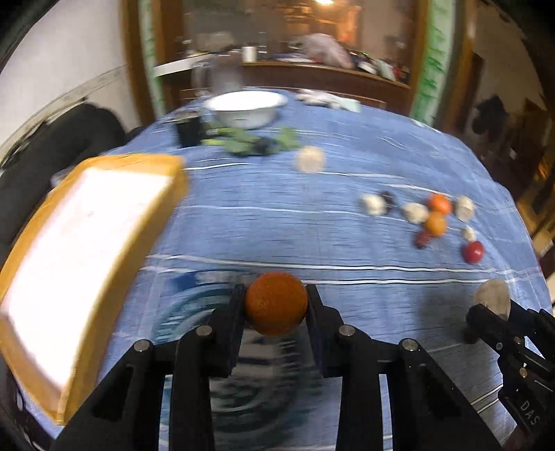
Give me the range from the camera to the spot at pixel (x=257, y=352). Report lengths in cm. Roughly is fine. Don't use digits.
Fourteen centimetres.
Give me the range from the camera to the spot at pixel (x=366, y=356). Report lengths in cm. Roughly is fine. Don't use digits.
Six centimetres.
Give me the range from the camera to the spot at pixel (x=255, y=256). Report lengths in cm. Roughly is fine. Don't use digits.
Nineteen centimetres.
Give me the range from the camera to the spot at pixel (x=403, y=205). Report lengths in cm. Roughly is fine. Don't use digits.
Twenty-four centimetres.
